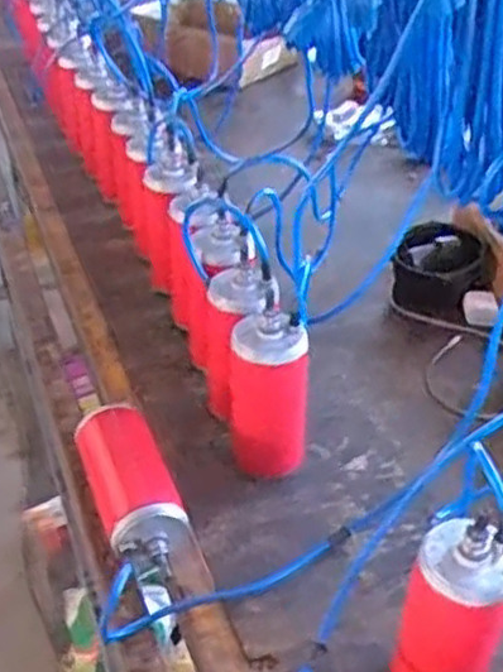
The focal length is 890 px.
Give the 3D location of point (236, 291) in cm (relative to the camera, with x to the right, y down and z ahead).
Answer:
(-1.5, -4.6, 92.3)

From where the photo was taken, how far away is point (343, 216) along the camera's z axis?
1.37 metres

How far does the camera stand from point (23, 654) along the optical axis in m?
1.60

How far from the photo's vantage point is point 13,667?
158.8cm

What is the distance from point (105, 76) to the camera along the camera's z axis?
1.30m

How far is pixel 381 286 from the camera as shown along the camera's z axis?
1.20 meters

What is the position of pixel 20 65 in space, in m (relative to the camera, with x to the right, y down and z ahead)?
(-0.415, -0.486, 1.646)

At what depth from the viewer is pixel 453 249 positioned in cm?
118.8

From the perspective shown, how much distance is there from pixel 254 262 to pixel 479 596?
0.44m

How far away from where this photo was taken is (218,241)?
3.232 feet

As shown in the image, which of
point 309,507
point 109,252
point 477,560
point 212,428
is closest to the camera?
point 477,560

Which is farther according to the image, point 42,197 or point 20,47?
point 20,47

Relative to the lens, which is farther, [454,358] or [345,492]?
[454,358]

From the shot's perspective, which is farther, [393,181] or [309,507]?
[393,181]

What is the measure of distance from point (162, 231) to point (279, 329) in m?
0.37

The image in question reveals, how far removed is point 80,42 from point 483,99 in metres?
0.88

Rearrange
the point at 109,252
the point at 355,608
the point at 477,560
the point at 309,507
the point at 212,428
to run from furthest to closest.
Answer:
1. the point at 109,252
2. the point at 212,428
3. the point at 309,507
4. the point at 355,608
5. the point at 477,560

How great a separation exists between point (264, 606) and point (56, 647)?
92.3 centimetres

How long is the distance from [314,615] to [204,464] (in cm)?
28.2

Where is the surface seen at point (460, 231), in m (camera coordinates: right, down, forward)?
(0.283, -0.140, 1.207)

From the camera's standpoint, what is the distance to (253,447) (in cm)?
87.8

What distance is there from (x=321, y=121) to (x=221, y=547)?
0.70 metres

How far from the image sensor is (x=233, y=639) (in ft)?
2.53
